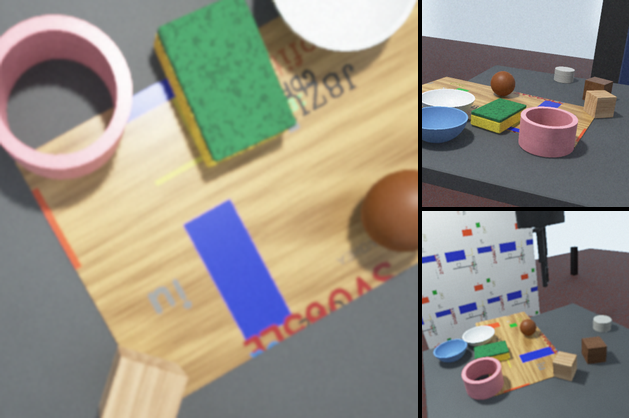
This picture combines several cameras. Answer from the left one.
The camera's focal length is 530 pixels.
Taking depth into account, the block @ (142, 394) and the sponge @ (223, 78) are 0.215m apart.
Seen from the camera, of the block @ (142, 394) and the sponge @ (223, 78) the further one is the sponge.
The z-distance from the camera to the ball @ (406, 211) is 0.364m.
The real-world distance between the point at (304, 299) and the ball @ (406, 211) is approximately 0.092m.
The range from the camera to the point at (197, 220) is 0.387m.
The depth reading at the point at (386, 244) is 0.381m.
